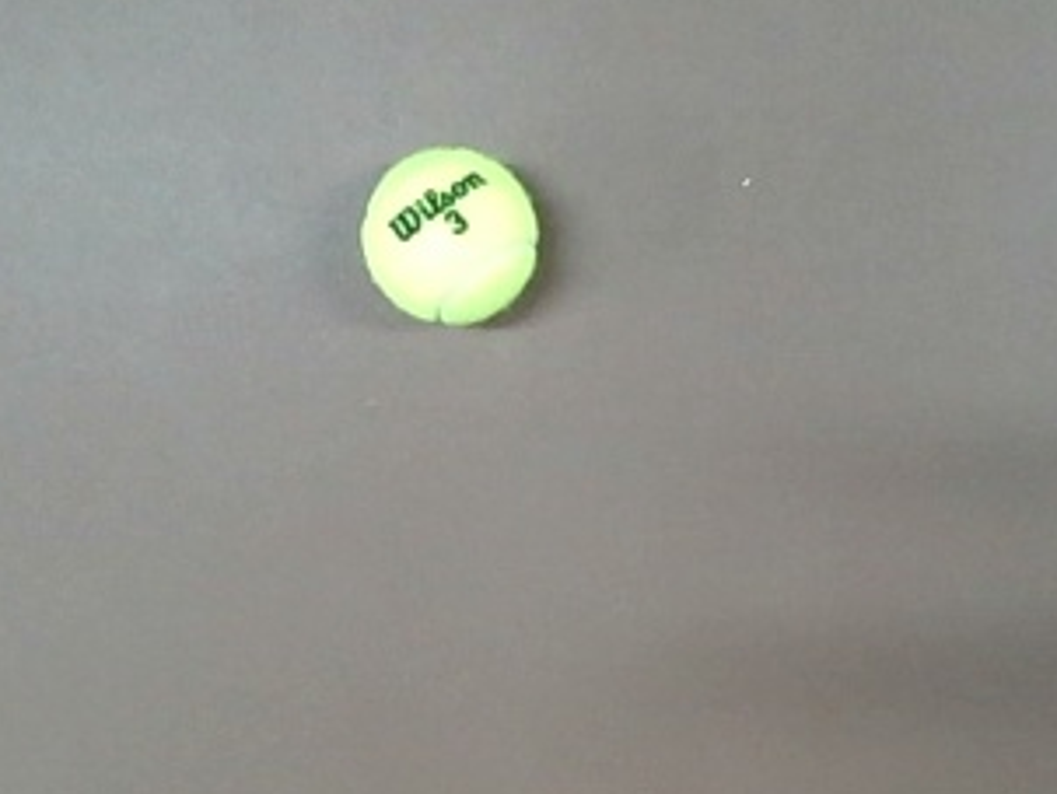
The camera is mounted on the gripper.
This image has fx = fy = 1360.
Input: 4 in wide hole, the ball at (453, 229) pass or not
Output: yes
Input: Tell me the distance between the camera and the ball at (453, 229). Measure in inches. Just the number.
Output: 20.0
